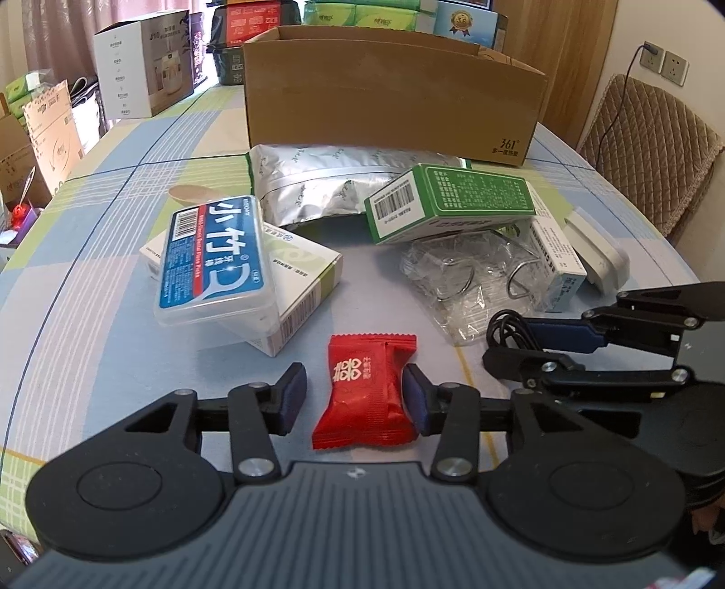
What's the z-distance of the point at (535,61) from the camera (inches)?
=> 26.9
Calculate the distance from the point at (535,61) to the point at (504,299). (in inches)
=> 34.9
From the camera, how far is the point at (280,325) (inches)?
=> 6.5
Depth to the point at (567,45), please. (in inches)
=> 25.0
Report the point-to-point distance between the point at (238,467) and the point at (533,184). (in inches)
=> 16.1
